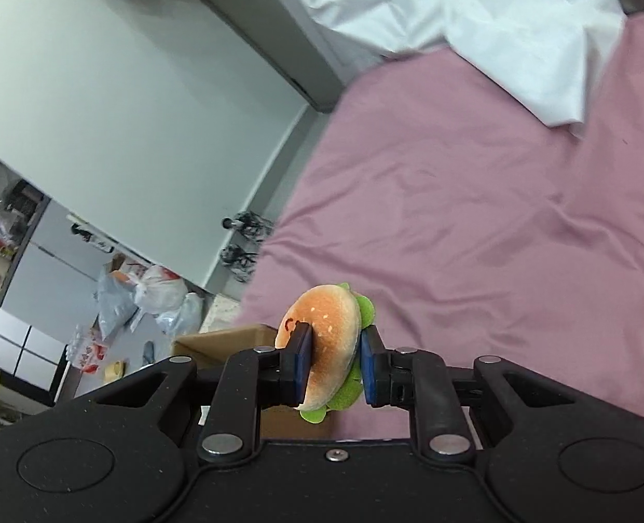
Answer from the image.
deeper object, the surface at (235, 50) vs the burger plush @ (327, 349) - the surface at (235, 50)
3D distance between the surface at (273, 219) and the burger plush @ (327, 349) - 136 cm
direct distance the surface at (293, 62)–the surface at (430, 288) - 139 cm
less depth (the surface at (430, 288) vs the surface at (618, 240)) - the surface at (618, 240)
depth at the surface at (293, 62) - 142 cm
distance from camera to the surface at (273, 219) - 147 cm
